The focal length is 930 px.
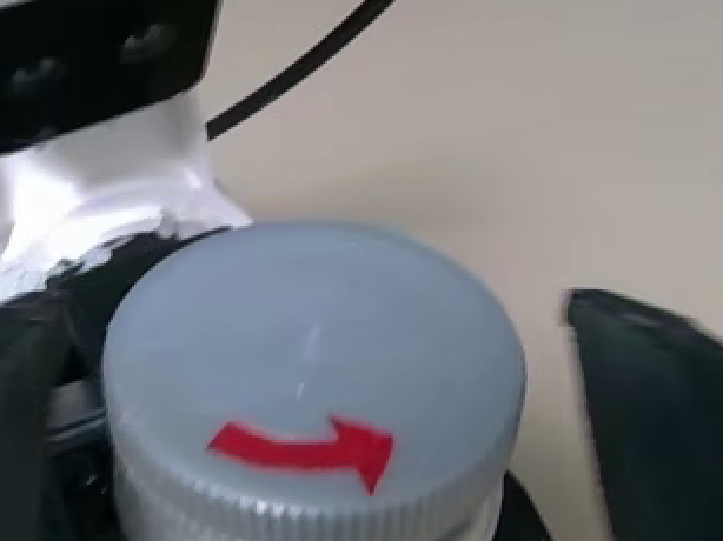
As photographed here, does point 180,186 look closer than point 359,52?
Yes

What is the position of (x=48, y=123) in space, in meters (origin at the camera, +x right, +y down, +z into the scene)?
(-0.055, -0.026, 0.158)

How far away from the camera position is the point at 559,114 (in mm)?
484

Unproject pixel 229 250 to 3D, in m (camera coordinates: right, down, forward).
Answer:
(-0.019, -0.003, 0.132)

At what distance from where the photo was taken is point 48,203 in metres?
0.175

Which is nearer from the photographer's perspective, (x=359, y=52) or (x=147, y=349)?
(x=147, y=349)

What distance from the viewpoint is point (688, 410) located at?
10.1 centimetres

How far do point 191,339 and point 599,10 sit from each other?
0.516 m

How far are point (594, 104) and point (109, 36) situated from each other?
38.0cm

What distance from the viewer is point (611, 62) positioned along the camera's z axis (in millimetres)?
524

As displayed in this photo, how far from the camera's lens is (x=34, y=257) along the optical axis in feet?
0.569

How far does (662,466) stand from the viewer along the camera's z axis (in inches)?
4.16

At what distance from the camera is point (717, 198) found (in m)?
0.421

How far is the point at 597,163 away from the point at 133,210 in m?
0.313

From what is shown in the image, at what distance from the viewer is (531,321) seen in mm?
367

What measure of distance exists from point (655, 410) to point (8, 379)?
7.2cm

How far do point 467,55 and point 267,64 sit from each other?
11.6 centimetres

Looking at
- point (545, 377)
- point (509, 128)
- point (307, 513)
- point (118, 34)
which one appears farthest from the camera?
point (509, 128)

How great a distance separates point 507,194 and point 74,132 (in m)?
0.293

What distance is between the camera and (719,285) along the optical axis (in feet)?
1.233

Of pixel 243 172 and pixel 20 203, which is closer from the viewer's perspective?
pixel 20 203

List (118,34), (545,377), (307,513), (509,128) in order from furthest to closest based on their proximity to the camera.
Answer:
(509,128) > (545,377) > (118,34) > (307,513)

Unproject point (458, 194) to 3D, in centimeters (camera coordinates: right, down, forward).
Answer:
(4.3, -3.5, 43.5)
